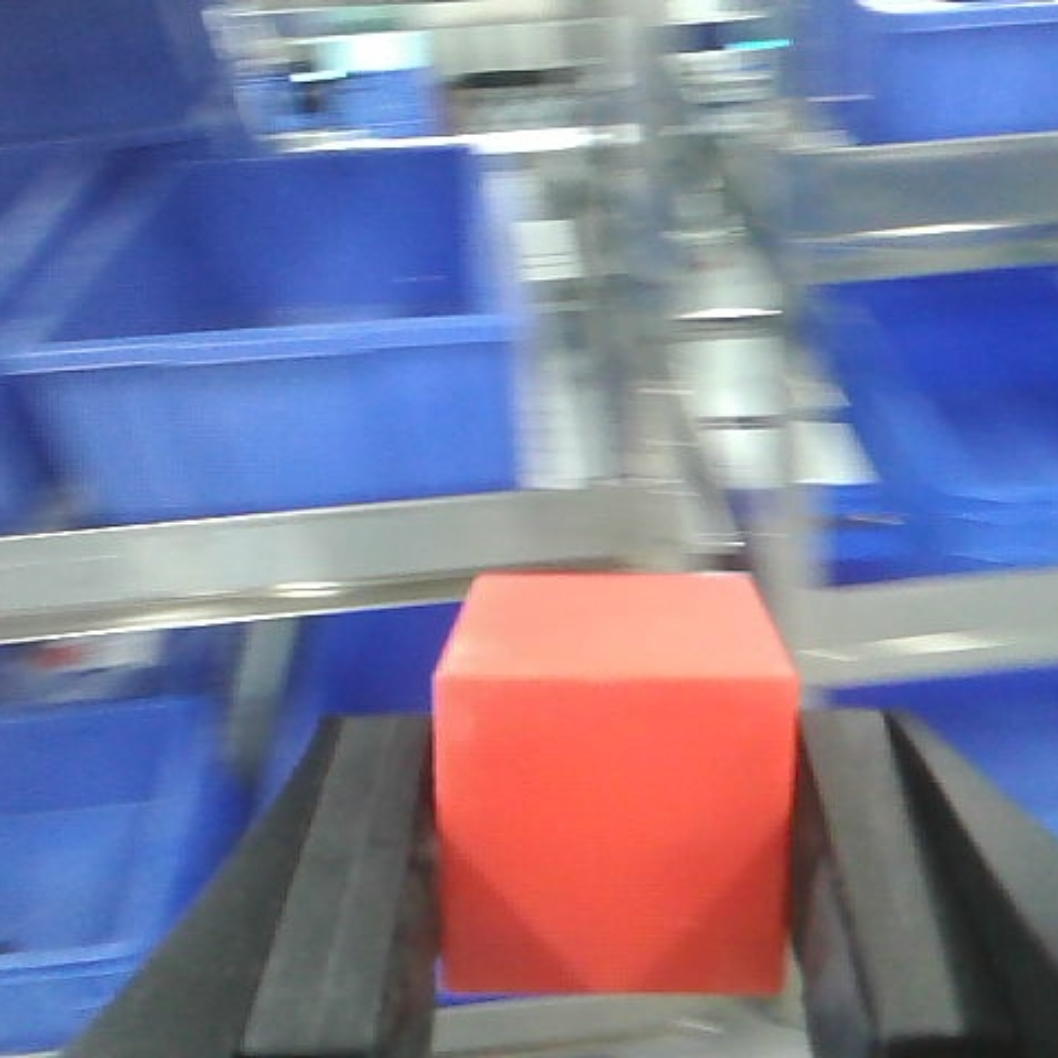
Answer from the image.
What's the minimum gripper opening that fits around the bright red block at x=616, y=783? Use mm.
approximately 34mm

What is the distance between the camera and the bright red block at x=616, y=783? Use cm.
approximately 10.2cm

